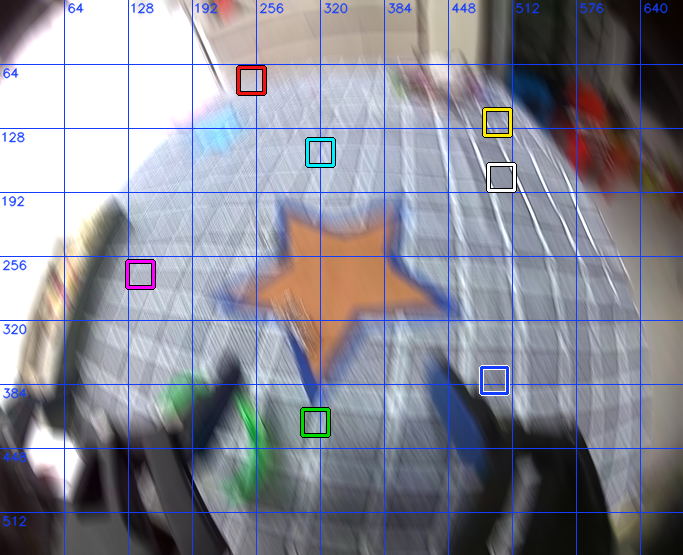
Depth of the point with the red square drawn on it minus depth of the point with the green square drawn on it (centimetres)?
Estimated 98.6cm.

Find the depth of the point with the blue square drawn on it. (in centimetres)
The depth is 12.6cm.

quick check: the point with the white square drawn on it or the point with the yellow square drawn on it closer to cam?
That's the point with the white square drawn on it.

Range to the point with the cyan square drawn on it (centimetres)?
Somewhere near 24.9cm.

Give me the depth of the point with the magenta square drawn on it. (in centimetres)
About 20.8cm from the camera.

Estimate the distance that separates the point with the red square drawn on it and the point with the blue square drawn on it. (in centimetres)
It's about 173.3cm.

